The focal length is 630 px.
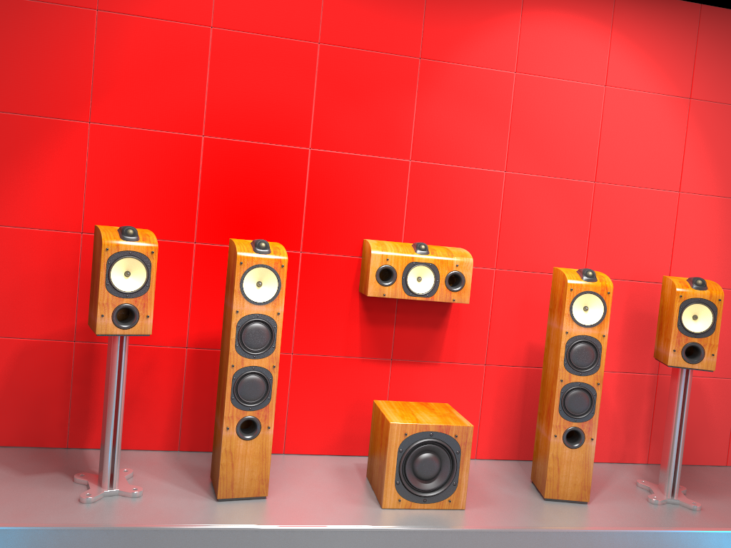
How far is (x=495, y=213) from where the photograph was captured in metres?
3.23

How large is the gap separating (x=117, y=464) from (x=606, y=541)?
1991 millimetres

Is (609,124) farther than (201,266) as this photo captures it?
Yes

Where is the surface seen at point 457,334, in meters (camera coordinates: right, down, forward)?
(0.47, 0.31, 3.24)

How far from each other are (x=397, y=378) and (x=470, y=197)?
0.99 metres

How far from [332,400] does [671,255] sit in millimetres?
1984

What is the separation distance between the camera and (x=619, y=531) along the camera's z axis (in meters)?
2.59

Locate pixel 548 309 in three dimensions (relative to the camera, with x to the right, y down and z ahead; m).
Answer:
(0.96, 0.19, 3.32)

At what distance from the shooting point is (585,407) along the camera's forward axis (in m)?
2.80

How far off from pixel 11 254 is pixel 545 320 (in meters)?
2.60

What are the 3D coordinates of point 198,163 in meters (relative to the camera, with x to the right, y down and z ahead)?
(-0.78, -0.52, 2.95)

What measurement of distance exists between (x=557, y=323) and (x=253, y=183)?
5.09 ft

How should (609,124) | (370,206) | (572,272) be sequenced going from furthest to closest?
(609,124) > (370,206) > (572,272)

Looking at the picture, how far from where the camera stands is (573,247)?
131 inches

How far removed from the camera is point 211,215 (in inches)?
117

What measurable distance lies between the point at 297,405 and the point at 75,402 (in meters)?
1.02

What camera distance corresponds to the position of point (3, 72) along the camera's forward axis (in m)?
2.78

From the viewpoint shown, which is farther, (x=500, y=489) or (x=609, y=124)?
(x=609, y=124)

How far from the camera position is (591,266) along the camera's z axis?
3.35 meters

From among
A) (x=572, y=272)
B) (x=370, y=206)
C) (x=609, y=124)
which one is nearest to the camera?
(x=572, y=272)

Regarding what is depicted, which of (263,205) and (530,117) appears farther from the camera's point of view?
(530,117)

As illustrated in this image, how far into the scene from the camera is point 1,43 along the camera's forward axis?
2767mm

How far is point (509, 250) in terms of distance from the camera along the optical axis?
128 inches
